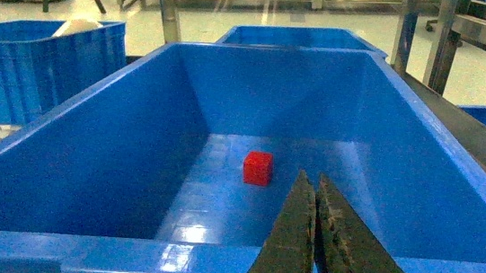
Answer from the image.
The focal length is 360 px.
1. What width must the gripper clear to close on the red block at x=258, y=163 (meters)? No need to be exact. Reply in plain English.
The estimated width of the red block at x=258, y=163 is 0.04 meters.
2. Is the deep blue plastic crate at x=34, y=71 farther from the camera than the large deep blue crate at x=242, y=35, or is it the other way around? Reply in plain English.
Measured from the camera, the farther of the deep blue plastic crate at x=34, y=71 and the large deep blue crate at x=242, y=35 is the large deep blue crate.
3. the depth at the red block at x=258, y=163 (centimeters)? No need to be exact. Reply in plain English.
From where the picture was taken, the red block at x=258, y=163 is about 51 centimeters away.
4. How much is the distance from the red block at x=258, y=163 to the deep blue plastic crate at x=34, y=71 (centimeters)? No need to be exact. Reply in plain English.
As the crow flies, the red block at x=258, y=163 to the deep blue plastic crate at x=34, y=71 is 47 centimeters.
